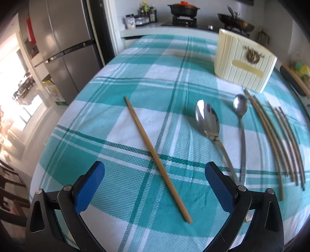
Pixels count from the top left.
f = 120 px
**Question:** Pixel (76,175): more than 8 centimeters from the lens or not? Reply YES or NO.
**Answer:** YES

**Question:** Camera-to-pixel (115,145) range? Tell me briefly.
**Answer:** Pixel (115,145) lies at roughly 17.2 centimeters from the camera.

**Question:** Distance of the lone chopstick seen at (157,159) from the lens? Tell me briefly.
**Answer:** From the viewpoint of this photo, the lone chopstick seen at (157,159) is 15.3 centimeters away.

